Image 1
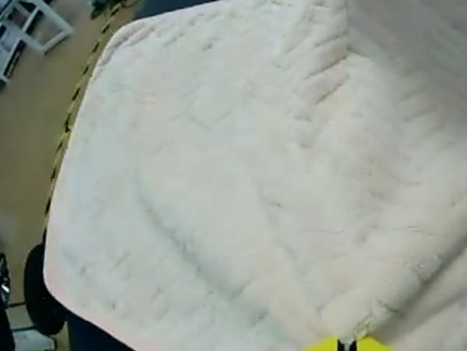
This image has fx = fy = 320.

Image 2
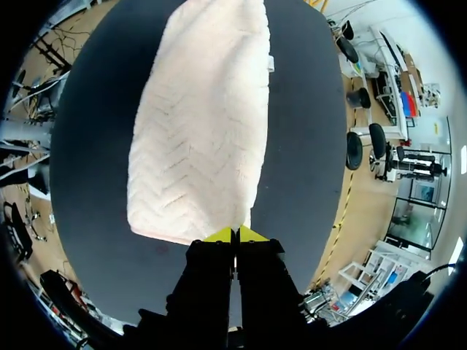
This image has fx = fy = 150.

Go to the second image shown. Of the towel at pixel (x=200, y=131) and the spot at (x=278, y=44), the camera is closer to the towel at pixel (x=200, y=131).
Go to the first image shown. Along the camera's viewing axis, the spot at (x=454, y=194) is 14.0 cm out.
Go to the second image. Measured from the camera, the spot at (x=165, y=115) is 16.6 cm away.
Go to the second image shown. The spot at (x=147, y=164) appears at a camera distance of 16.6 cm.
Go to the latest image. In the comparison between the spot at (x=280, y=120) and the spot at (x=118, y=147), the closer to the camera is the spot at (x=118, y=147).
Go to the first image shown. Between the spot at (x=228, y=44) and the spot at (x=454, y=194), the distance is 21.6 cm.
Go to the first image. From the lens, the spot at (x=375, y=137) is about 17.8 cm away.
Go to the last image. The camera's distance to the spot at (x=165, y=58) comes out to 15.8 cm.
